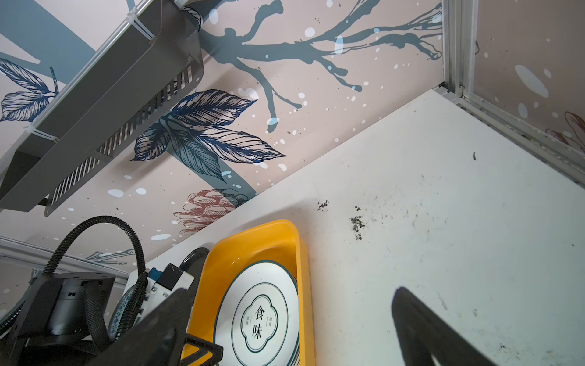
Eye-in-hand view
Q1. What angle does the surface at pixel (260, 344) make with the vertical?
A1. 88°

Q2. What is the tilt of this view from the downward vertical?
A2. 48°

